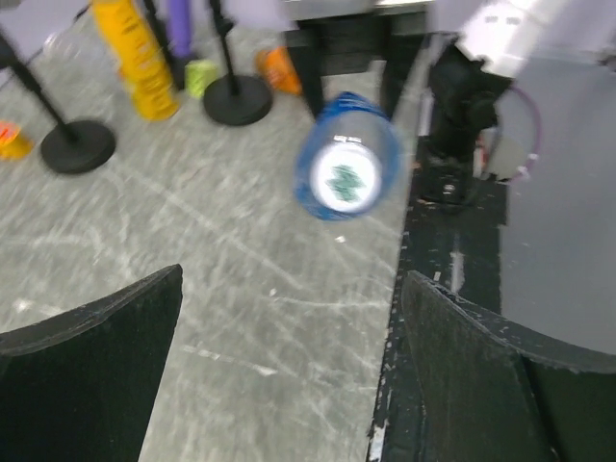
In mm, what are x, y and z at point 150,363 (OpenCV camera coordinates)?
(-50, 42, 120)

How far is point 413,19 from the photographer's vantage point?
0.210 metres

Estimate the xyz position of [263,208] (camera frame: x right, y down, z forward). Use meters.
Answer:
(-0.057, -0.033, 0.497)

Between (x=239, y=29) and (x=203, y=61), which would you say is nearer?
(x=203, y=61)

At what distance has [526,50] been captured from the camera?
1.258 ft

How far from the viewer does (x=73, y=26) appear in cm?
74.8

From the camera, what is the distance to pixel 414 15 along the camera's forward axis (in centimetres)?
21.0

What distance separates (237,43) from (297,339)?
0.561 m

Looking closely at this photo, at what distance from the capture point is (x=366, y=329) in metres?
0.409

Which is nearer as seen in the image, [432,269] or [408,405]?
[408,405]

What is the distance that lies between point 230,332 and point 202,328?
0.105 feet

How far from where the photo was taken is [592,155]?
1.709 ft

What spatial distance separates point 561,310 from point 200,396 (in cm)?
39.6

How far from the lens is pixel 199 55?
2.204ft

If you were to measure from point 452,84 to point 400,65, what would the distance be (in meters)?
0.219

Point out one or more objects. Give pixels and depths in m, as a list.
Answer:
- cap (344, 176): 0.177 m

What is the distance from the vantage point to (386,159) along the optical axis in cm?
19.8

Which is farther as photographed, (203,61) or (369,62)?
(203,61)
